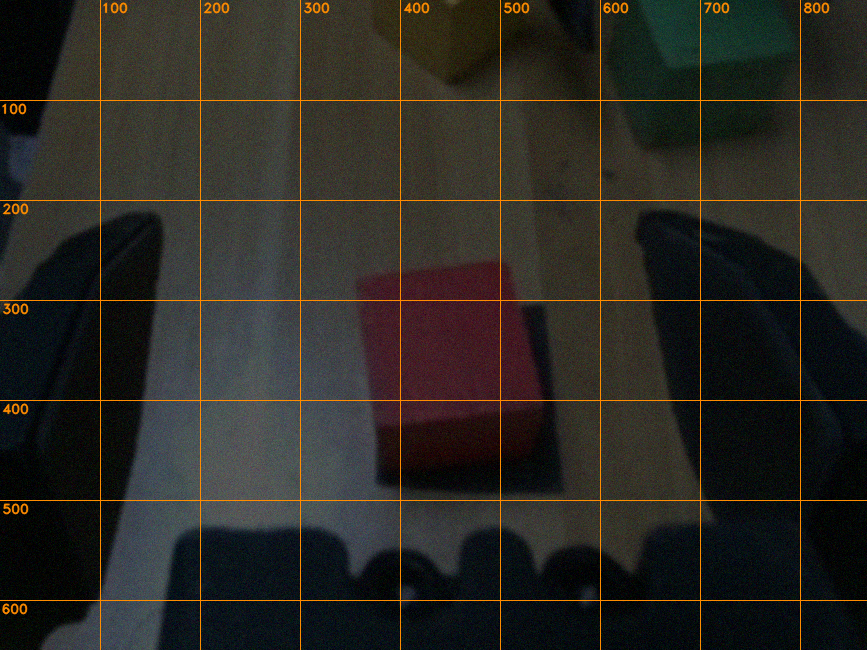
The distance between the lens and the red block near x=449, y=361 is 19.5 centimeters.
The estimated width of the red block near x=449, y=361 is 3.8 centimeters.
